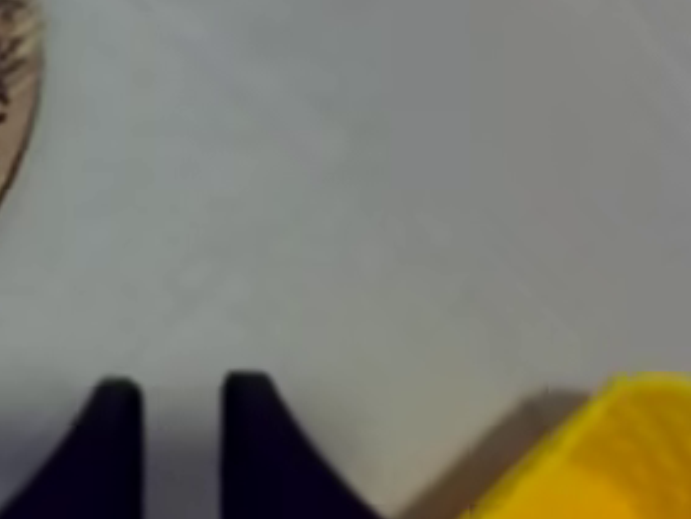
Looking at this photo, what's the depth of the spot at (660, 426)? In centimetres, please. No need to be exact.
40 cm.
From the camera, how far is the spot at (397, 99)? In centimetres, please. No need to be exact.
48 cm.
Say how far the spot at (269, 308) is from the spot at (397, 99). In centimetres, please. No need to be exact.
13 cm.
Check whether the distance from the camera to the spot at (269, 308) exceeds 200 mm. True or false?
True.
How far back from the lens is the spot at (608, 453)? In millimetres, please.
435 mm.
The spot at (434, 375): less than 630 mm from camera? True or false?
True.
